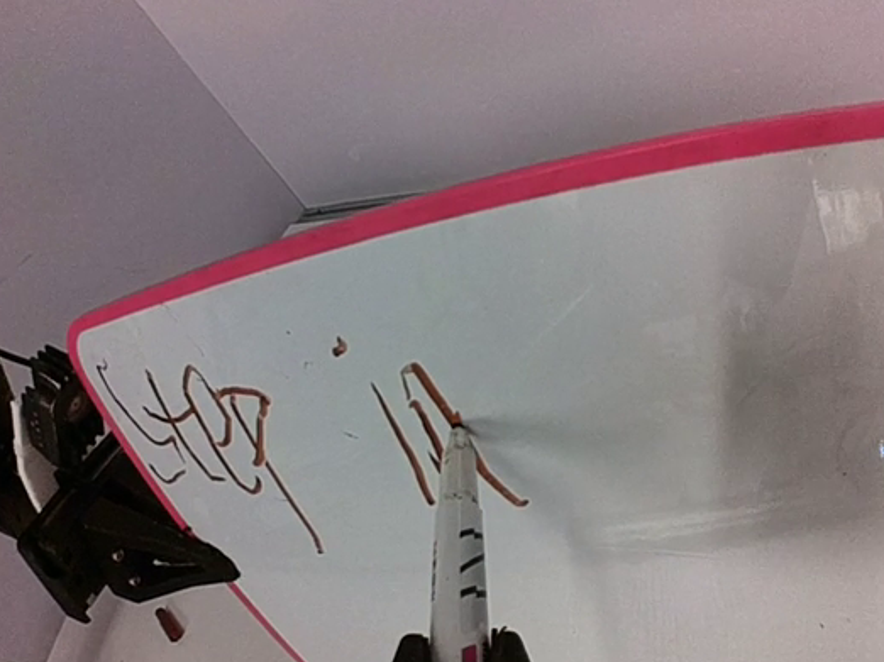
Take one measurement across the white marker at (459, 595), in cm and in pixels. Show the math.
Actual span ≈ 1.0 cm
Endpoints: (430, 595), (486, 595)
Apparent span = 486 − 430 = 56 px
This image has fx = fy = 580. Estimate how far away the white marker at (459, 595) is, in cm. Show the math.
Distance from the camera = focal length × actual span / apparent span = 580 × 1.0 / 56 = 10.4 cm
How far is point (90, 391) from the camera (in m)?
0.216
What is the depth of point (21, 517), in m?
0.255
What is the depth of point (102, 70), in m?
0.551
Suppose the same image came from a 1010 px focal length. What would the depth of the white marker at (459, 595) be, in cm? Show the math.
Distance from the camera = focal length × actual span / apparent span = 1010 × 1.0 / 56 = 18.0 cm
